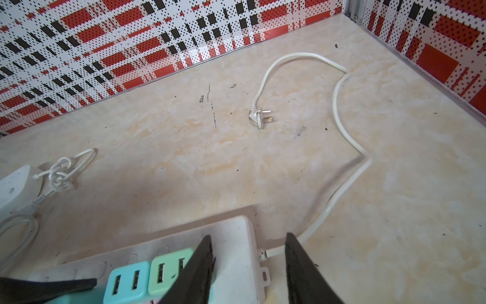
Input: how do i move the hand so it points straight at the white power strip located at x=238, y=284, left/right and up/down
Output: Left: 0.3 inches, down: 3.6 inches.
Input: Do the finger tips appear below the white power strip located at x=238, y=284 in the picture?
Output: No.
